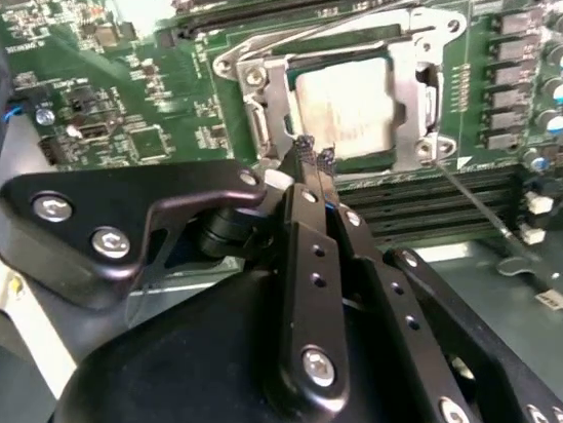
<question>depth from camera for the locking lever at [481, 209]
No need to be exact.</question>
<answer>21cm</answer>
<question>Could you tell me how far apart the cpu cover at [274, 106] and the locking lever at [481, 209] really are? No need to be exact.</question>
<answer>12cm</answer>
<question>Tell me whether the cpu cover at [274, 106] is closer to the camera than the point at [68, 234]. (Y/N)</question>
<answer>N</answer>
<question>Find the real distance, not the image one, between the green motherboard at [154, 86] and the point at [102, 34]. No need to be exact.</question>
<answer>3cm</answer>
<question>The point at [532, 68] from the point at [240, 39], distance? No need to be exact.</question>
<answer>12cm</answer>
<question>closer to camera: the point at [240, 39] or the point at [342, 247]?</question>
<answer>the point at [342, 247]</answer>
